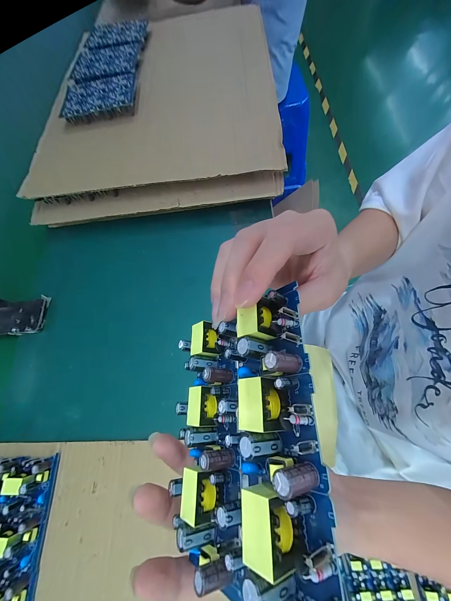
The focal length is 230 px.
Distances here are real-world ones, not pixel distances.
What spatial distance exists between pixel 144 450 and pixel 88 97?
0.567 metres

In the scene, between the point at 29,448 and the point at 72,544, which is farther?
the point at 29,448

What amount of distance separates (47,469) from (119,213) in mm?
340

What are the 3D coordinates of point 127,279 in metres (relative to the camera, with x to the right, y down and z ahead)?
(-0.145, -0.032, 0.333)

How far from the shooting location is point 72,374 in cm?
29.6

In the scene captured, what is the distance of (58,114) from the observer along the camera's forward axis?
0.387 m

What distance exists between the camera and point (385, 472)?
326mm

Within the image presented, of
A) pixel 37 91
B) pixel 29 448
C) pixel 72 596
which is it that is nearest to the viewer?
pixel 72 596

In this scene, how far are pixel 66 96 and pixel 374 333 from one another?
2.162 feet

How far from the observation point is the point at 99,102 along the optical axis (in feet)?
1.282

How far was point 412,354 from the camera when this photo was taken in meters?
0.275

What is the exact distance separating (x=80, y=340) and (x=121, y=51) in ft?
1.832

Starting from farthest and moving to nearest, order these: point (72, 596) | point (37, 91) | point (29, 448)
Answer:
point (37, 91)
point (29, 448)
point (72, 596)

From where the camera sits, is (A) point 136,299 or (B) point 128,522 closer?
(B) point 128,522

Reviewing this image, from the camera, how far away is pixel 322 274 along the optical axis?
14.8 centimetres

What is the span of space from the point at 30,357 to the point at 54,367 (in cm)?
3.9

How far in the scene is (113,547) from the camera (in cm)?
22.4

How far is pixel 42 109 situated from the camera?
0.747 m

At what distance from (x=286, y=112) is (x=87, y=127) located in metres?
0.749

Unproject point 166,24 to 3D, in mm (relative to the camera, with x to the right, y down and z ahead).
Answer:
(-132, -617, 505)

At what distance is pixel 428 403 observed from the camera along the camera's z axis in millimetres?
228

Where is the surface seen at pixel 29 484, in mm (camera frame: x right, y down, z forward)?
(-205, 192, 237)
